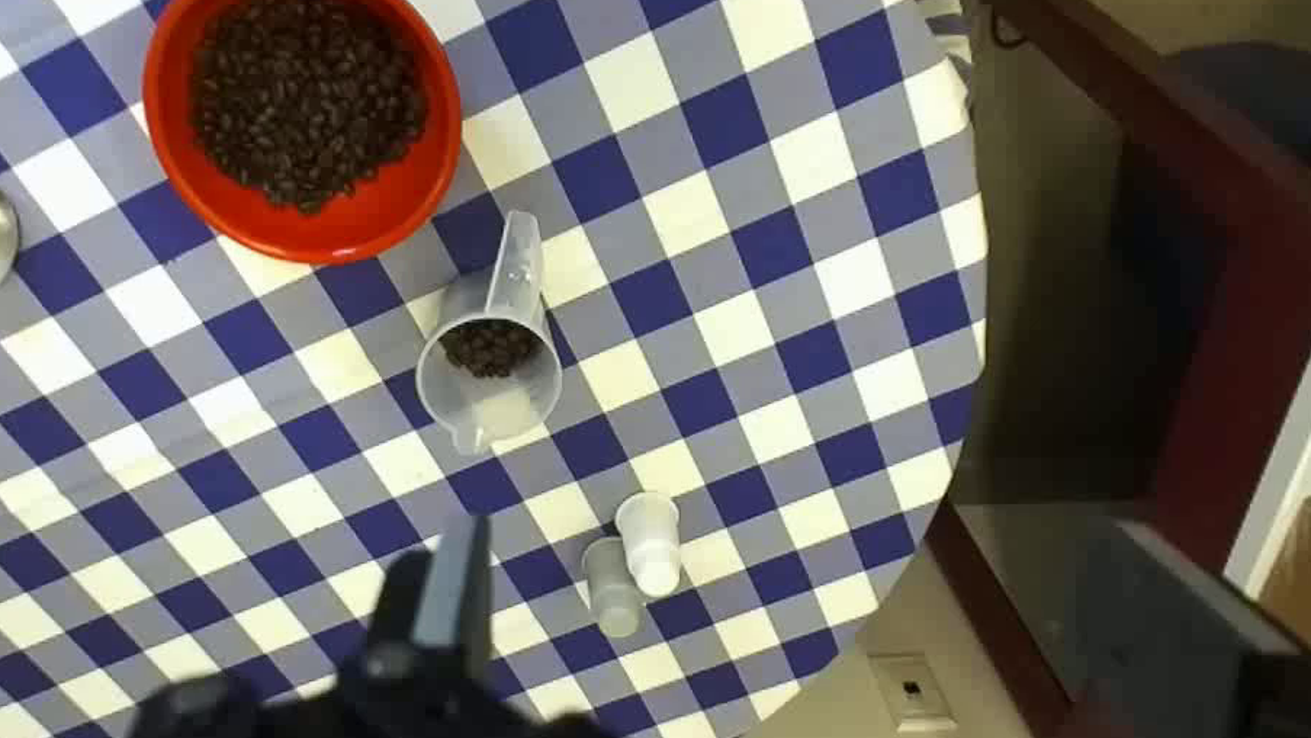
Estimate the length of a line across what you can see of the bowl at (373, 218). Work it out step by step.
Real size ≈ 16.3 cm
Edges: (154, 33), (449, 180)
Size in pixels = √((449 - 154)² + (180 - 33)²) = 330 px
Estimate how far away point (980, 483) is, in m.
1.592
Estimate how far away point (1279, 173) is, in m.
0.787
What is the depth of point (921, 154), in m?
0.632
